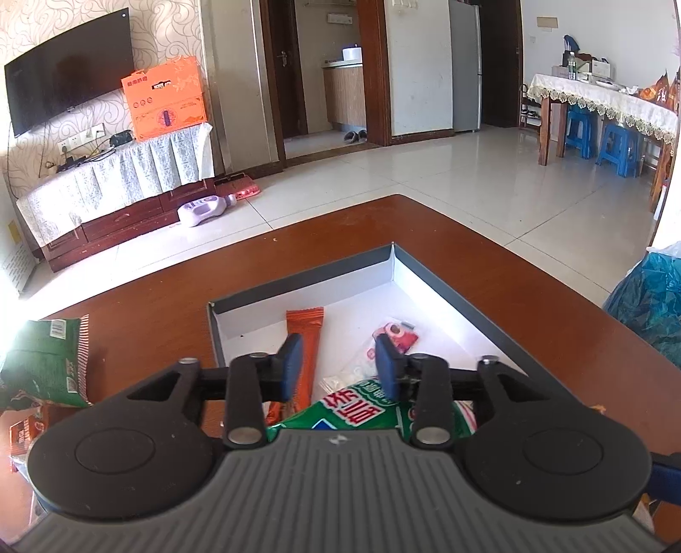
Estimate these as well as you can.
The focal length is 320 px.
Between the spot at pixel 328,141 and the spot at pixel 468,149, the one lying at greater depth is the spot at pixel 328,141.
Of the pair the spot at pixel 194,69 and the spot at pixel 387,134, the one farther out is the spot at pixel 387,134.
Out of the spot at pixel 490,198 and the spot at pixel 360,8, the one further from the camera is the spot at pixel 360,8.
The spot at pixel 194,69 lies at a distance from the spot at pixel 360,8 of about 1.76 m.
